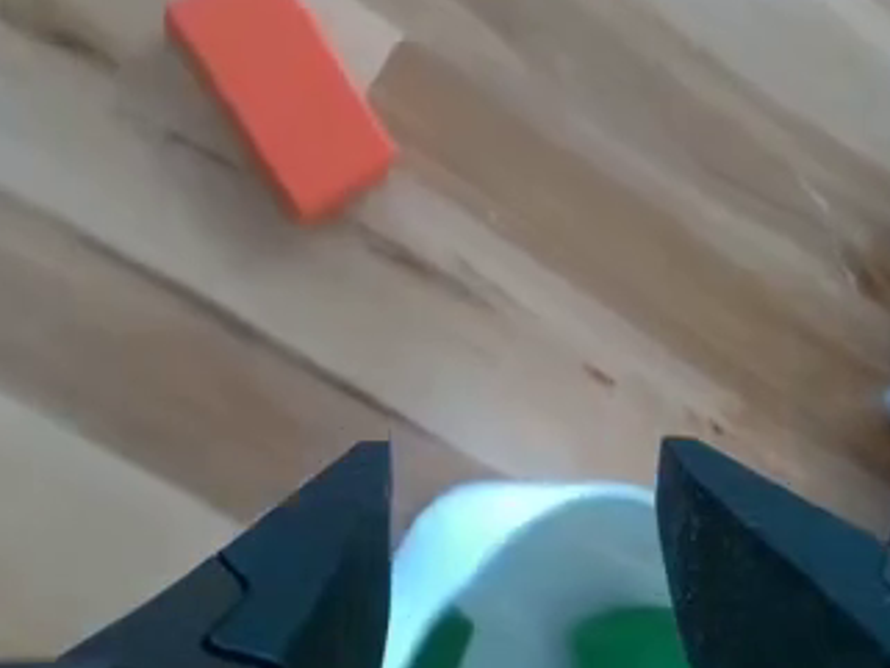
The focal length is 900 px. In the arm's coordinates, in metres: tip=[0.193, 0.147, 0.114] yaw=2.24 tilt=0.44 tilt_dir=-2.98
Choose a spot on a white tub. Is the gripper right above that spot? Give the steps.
White tub: pixel (514, 625)
Going straight down, the gripper lands at: (379, 406)
Error right in the image ≈ 0.035 m
Error up in the image ≈ -0.059 m
Image right, in the arm's axes = (cos(yaw), sin(yaw)) = (cos(2.24), sin(2.24)) = (-0.620, 0.784)
Image up, in the arm's axes = (-sin(yaw), cos(yaw)) = (-0.784, -0.620)
Move = error right × image right + error up × image up = 0.035 × (-0.620, 0.784) + (-0.059) × (-0.784, -0.620) = (0.025, 0.064) m
Goal = tip + move = (0.193, 0.147) + (0.025, 0.064) = (0.218, 0.211) m
Length of the move = √(0.025² + 0.064²) = 0.069 m
Lined up (within 0.02 m)? 0.069 ≥ 0.02, so no
